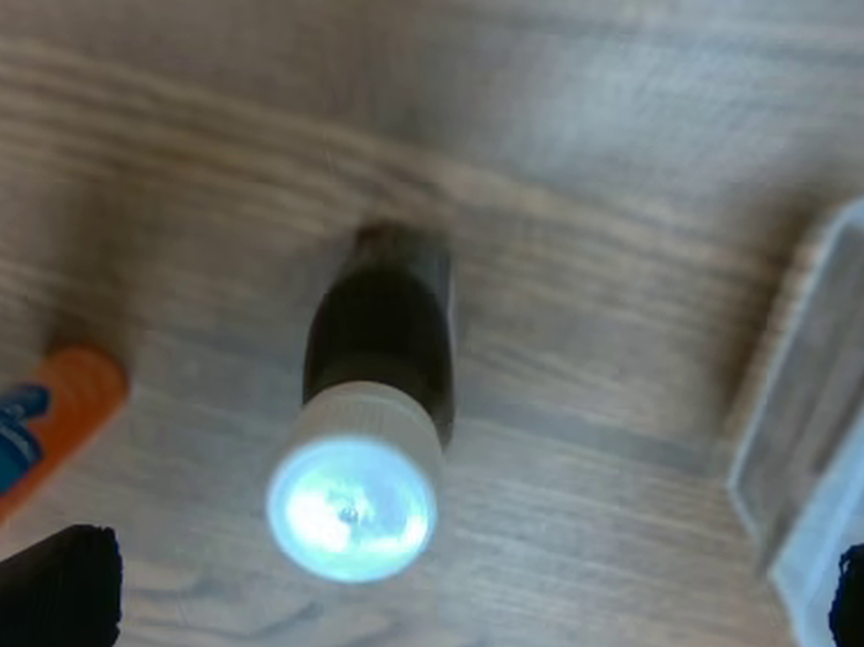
Question: How far from the camera would you say the white cap is? [meters] Round it. Digits only.
Answer: 0.12

